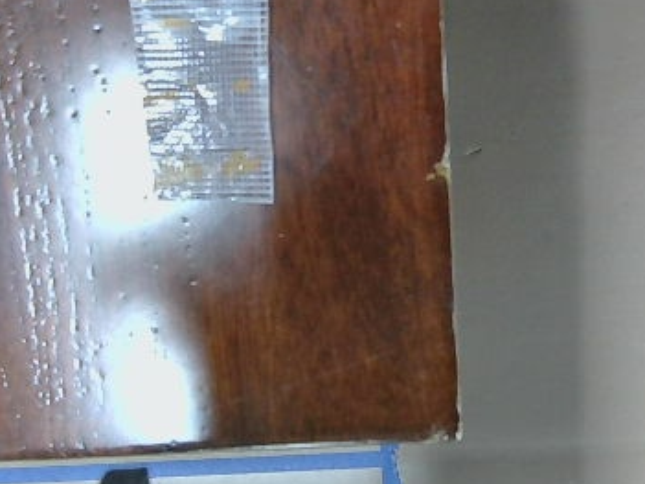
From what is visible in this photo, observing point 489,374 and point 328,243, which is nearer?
point 328,243

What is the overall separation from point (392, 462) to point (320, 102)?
0.29 m

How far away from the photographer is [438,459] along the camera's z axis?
447mm

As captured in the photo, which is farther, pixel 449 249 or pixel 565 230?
pixel 565 230

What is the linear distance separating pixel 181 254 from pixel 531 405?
0.27 meters

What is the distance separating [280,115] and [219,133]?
0.01 meters

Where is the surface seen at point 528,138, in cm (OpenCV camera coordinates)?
(9.5, -4.7, 39.4)

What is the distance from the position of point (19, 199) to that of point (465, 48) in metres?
0.23

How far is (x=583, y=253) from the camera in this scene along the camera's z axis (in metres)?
0.41

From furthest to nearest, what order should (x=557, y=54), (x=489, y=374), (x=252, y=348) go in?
(x=489, y=374) > (x=557, y=54) > (x=252, y=348)

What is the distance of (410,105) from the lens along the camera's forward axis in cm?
20.2

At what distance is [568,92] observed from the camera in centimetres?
38.7

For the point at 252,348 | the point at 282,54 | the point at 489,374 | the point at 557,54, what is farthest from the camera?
the point at 489,374

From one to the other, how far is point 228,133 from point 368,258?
46 millimetres

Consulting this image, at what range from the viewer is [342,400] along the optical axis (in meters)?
0.22

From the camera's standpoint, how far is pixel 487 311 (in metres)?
0.42

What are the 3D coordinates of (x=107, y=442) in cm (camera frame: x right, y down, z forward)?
(-5.8, 5.4, 23.4)

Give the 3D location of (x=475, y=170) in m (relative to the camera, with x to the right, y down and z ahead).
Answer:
(0.071, -0.033, 0.399)

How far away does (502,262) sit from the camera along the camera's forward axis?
1.351ft

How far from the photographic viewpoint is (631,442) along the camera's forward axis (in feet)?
1.44

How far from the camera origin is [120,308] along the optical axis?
223 millimetres

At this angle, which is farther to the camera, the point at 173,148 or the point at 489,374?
the point at 489,374

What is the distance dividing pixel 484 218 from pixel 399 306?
201 mm
